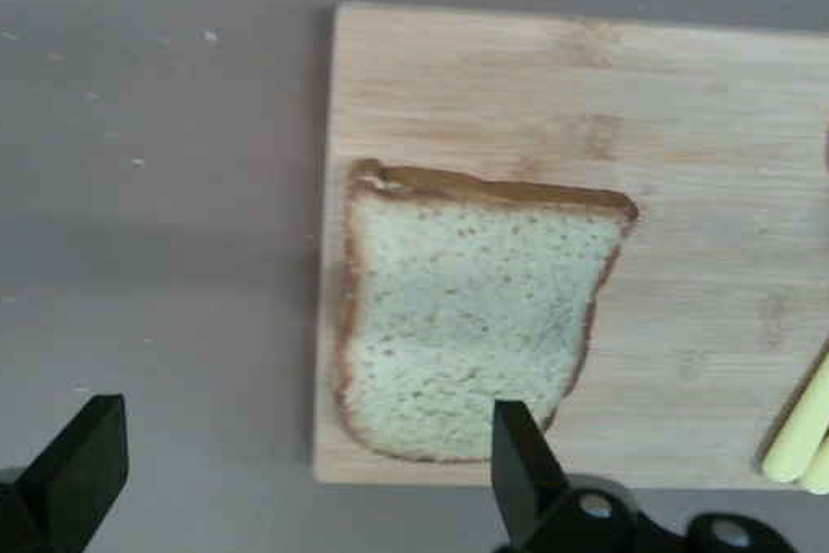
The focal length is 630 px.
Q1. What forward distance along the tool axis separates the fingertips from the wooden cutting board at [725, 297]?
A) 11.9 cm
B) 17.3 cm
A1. A

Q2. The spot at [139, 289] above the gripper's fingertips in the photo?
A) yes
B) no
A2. A

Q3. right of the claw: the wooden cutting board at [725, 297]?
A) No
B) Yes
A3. B

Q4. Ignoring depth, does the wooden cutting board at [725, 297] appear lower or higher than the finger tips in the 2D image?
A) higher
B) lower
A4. A

